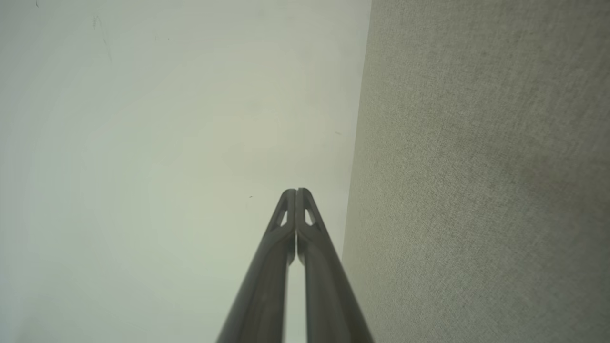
3D dist the surface at [145, 182] to the surface at [118, 37]: 27 centimetres
the surface at [145, 182] depth estimate: 49 centimetres
the surface at [118, 37] camera range: 38 centimetres
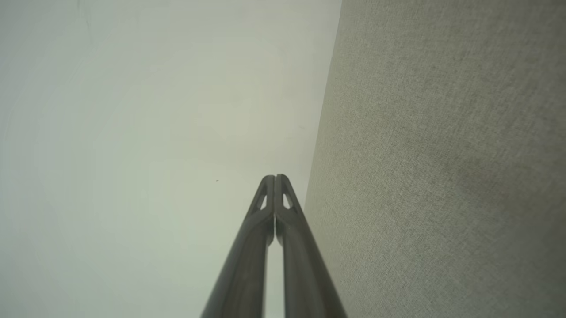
the surface at [108, 169] depth estimate: 52 centimetres
